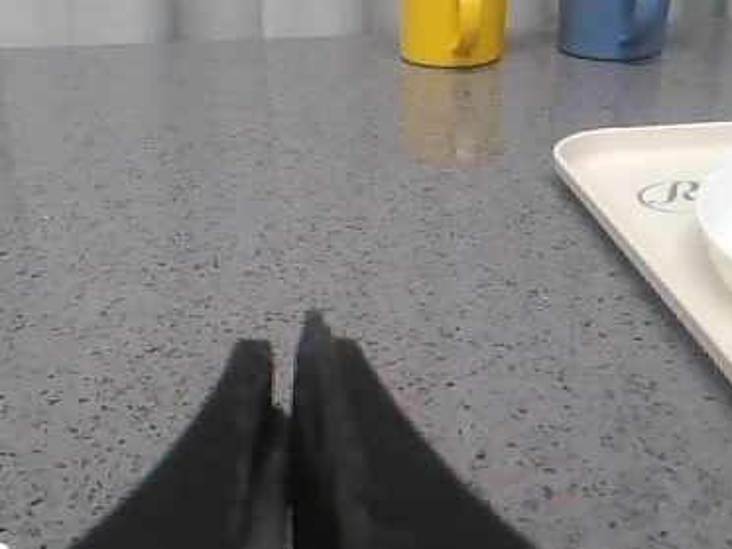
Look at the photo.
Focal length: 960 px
[request] Is the spot at pixel (x=280, y=528) nearer to the point the photo was taken from than the spot at pixel (x=250, y=172)? Answer yes or no.
[reply] yes
[request] Tell me how far into the scene the spot at pixel (x=607, y=396) sits, measured from the camera. Report lengths in millimeters. A rough figure will do.
[reply] 281 millimetres
[request] Does the spot at pixel (x=75, y=61) sit beyond the 300 millimetres mark from the camera? Answer yes or no.
[reply] yes
[request] Which would the camera see as farther away: the spot at pixel (x=119, y=435) or the spot at pixel (x=628, y=260)?
[reply] the spot at pixel (x=628, y=260)
[request] What's the range from the camera to the spot at pixel (x=288, y=319), in millimeters? A rough figure will do.
[reply] 321 millimetres
